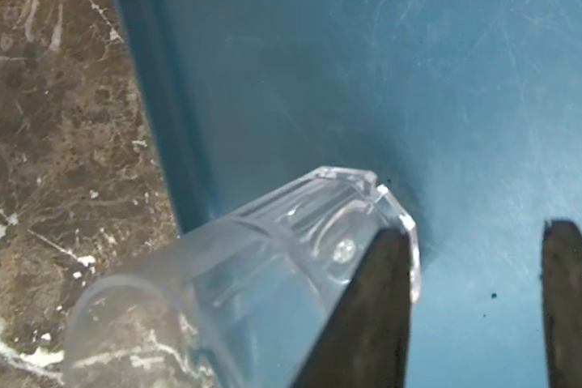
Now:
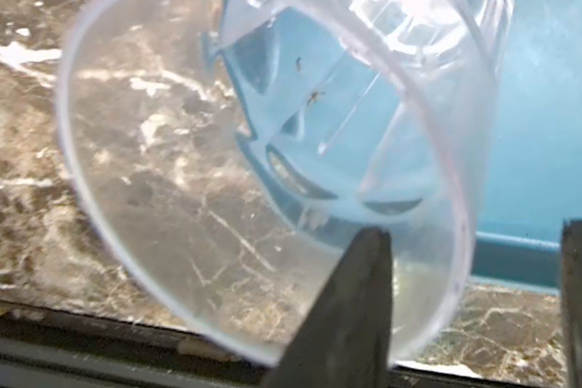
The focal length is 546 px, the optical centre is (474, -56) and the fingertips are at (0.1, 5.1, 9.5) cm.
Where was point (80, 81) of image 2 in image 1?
[85, 368]
